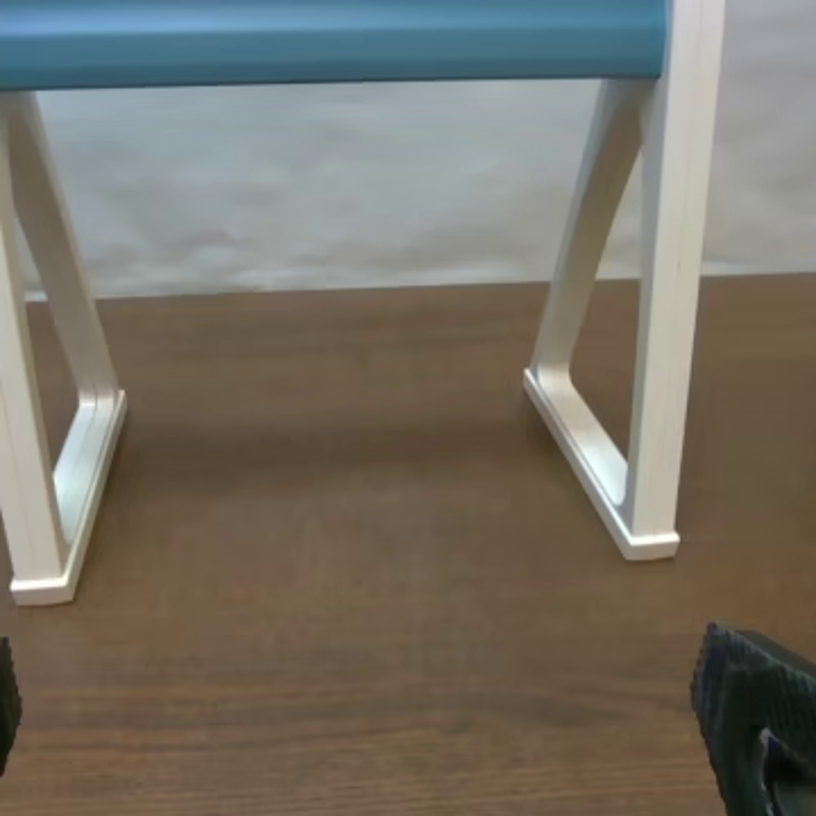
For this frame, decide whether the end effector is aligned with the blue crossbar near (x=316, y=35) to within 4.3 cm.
no

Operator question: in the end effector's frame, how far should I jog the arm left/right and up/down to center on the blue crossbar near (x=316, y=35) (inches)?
left 0.8 in, up 2.7 in

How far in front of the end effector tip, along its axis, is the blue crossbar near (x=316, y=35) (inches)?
approx. 9.4 in

